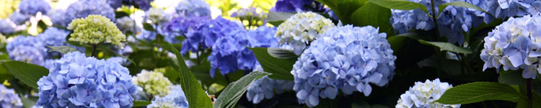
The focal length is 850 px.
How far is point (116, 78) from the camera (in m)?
1.378
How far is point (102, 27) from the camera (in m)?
1.526
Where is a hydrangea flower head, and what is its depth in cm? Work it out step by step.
Pixel: (302, 29)
Opposite edges: (279, 39), (330, 19)
Apparent span = sqrt((330 - 279)^2 + (39 - 19)^2) = 55 px
Real span: about 9.6 cm
Depth = focal length * real span / apparent span = 850 * 9.6 / 55 = 148.4 cm
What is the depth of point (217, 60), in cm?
174.4
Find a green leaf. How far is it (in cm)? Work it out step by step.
Pixel: (479, 93)
Opposite edges: (436, 101), (518, 92)
Apparent span = sqrt((518 - 436)^2 + (101 - 92)^2) = 82 px
Real span: about 11.9 cm
Depth = focal length * real span / apparent span = 850 * 11.9 / 82 = 123.4 cm
